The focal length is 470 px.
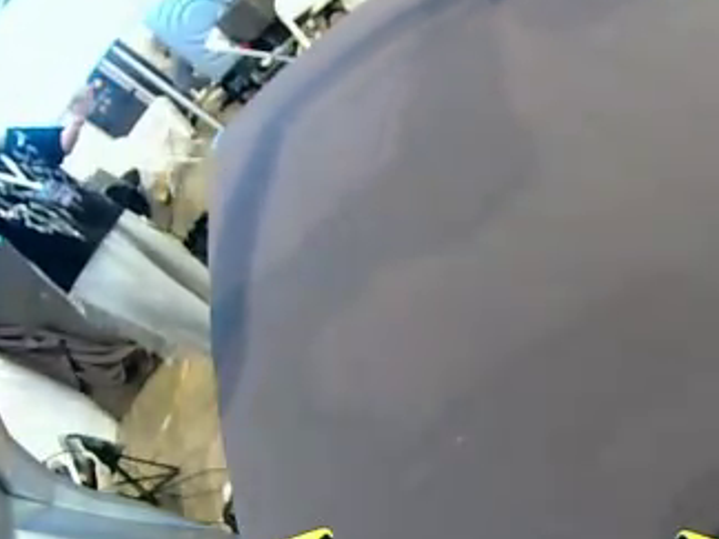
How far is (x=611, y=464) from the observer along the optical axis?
200 mm

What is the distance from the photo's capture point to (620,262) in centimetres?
25.1

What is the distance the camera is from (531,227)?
309 millimetres

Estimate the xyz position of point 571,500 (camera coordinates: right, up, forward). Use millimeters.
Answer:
(109, -122, 206)

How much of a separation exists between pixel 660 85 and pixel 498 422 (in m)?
0.290

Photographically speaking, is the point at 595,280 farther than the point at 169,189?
No

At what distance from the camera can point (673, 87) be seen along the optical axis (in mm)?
286

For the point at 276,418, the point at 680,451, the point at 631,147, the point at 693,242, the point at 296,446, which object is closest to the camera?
the point at 680,451

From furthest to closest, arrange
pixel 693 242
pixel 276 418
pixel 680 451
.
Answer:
1. pixel 276 418
2. pixel 693 242
3. pixel 680 451

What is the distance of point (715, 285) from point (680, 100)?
0.535ft

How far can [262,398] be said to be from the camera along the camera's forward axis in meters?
0.429

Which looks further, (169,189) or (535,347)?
(169,189)

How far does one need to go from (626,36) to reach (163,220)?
3969mm

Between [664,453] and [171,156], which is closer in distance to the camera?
[664,453]

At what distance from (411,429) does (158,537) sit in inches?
21.65

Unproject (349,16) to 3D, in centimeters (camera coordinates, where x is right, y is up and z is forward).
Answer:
(-5.8, 50.9, 85.1)

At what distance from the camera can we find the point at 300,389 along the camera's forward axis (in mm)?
396

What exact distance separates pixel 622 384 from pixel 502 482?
0.295 ft

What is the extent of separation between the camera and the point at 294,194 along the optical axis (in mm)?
570

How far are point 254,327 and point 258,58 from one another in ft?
9.504

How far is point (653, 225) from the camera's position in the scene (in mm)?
247

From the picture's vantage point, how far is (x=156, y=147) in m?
4.240

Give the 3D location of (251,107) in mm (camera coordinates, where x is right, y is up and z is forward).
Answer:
(-239, 337, 920)
